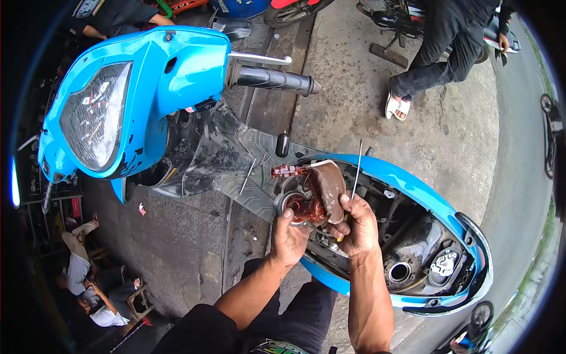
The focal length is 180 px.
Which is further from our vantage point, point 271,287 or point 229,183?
point 229,183

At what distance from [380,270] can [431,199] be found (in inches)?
11.46

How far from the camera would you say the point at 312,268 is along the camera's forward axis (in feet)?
1.658

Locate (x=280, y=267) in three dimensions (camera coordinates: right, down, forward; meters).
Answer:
(-0.022, 0.176, 0.320)

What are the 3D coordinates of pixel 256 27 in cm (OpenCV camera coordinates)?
(-26.6, -112.6, 101.3)

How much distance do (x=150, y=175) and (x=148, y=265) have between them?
1.504m

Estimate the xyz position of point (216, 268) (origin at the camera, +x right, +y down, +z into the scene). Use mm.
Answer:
(-558, 688, 1144)

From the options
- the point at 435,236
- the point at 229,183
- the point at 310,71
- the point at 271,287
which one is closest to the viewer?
the point at 271,287

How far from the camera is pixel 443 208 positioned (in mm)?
387

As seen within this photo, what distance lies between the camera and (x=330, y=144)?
3.572 ft

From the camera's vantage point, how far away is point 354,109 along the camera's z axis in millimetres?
1049

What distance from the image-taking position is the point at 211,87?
7.54 inches

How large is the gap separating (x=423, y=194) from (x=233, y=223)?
3.530 ft

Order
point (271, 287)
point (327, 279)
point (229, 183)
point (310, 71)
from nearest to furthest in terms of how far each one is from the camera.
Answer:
point (271, 287)
point (327, 279)
point (229, 183)
point (310, 71)

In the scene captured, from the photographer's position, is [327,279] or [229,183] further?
[229,183]

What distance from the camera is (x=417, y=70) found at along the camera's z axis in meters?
0.692

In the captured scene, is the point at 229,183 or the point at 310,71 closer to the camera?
the point at 229,183

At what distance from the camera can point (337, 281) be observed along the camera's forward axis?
0.466 meters

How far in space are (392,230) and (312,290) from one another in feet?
1.339

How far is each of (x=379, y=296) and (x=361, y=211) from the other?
17.1 cm

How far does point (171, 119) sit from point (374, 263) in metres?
0.516

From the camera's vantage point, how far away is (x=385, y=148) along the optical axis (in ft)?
3.405

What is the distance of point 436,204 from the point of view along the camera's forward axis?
1.290 ft
